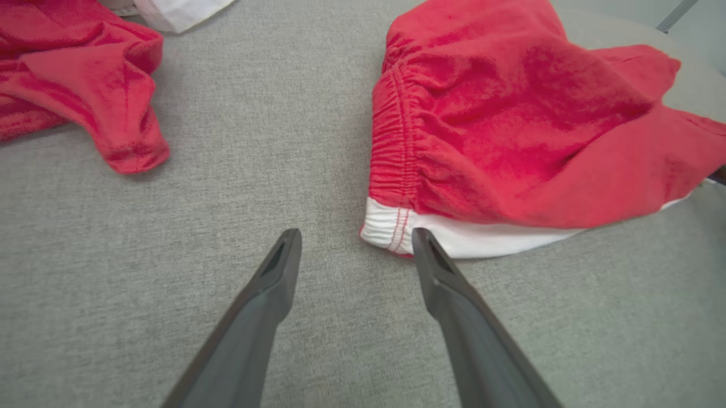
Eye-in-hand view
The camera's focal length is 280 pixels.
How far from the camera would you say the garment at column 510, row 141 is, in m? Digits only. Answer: 0.146
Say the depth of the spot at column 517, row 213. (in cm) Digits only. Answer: 12.3
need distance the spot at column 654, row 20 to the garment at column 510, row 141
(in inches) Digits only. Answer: 45.9
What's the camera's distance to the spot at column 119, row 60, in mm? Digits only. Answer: 113
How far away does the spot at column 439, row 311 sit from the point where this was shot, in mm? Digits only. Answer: 78
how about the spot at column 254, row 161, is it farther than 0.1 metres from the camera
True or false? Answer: true
